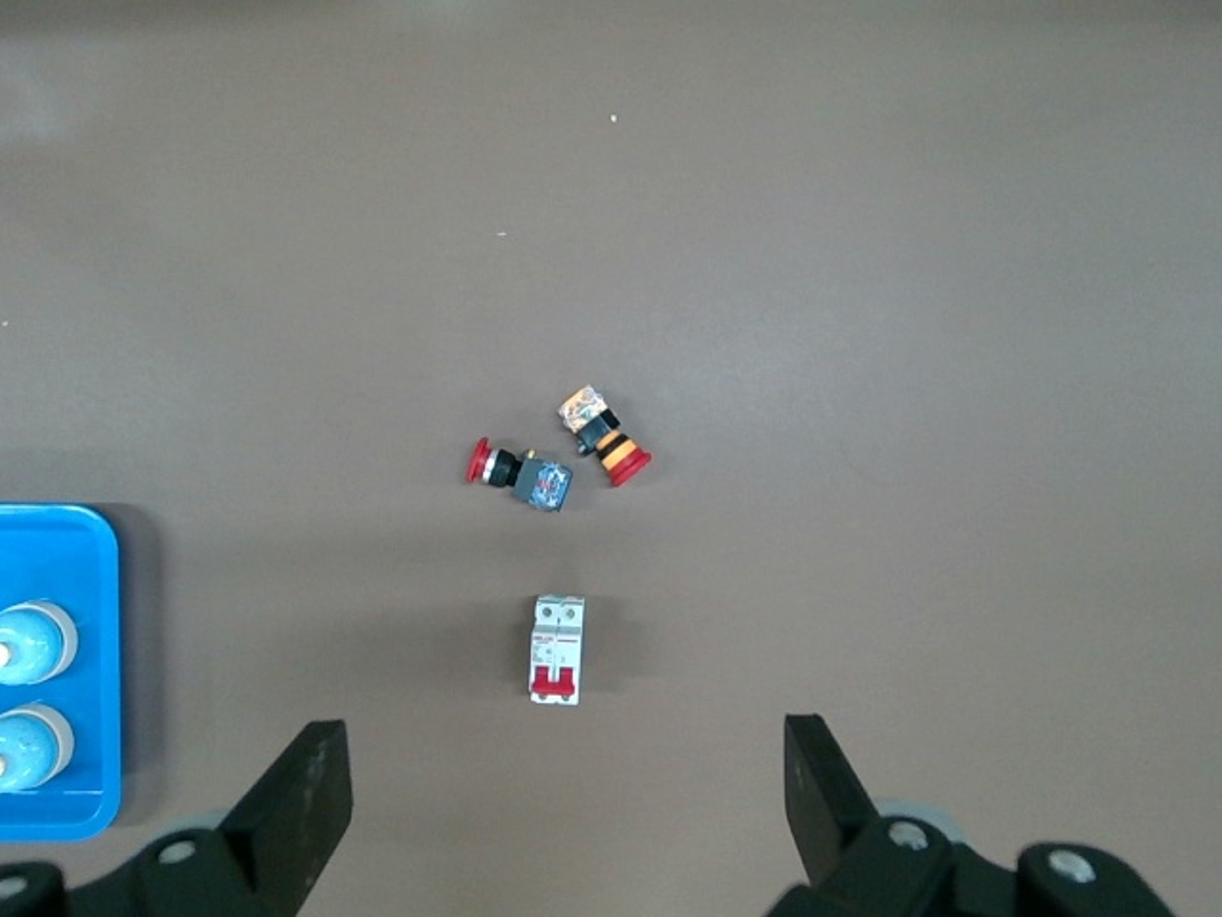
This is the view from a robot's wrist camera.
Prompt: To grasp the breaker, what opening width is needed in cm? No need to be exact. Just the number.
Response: 4

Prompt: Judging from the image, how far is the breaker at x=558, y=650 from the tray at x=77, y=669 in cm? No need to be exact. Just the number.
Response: 40

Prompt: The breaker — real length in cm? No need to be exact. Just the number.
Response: 8

